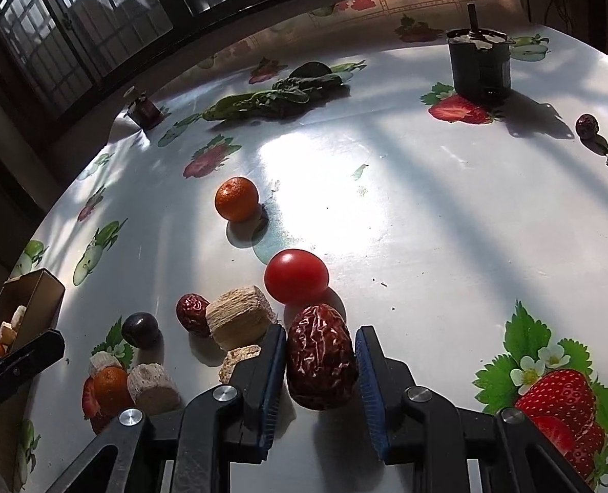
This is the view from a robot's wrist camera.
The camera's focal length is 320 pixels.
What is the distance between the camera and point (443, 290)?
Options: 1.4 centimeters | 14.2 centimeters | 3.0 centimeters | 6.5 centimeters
14.2 centimeters
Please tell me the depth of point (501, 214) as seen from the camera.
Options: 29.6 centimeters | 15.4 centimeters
15.4 centimeters
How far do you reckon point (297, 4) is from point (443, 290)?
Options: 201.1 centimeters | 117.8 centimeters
117.8 centimeters
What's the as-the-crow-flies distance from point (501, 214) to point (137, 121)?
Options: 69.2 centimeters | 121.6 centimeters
69.2 centimeters
